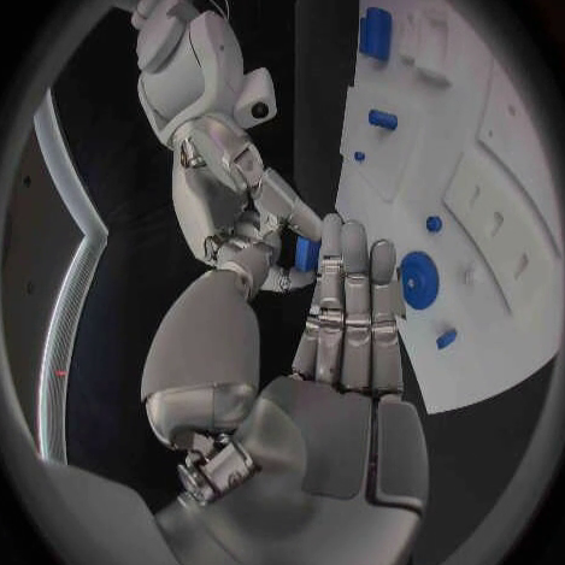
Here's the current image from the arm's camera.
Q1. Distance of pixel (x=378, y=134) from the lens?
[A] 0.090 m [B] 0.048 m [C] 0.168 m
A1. C

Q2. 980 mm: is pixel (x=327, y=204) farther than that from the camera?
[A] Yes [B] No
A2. B

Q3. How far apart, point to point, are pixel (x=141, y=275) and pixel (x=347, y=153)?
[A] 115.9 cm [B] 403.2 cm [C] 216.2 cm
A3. A

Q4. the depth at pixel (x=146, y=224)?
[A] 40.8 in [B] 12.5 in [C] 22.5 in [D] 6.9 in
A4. A

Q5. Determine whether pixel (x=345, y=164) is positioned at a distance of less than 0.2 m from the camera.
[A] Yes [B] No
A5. B

